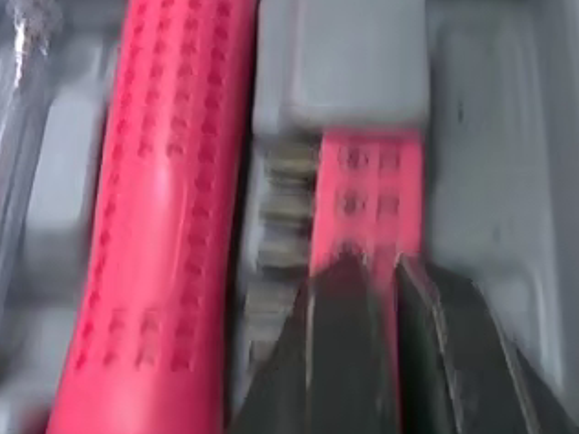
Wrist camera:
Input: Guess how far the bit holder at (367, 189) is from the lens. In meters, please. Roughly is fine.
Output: 0.11 m
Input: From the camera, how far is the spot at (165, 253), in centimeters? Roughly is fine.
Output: 10 cm
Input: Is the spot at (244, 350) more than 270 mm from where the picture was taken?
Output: no
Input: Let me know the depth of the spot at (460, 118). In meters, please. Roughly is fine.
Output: 0.12 m
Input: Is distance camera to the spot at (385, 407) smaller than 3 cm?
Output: no
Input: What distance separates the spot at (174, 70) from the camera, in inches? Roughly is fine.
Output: 5 in
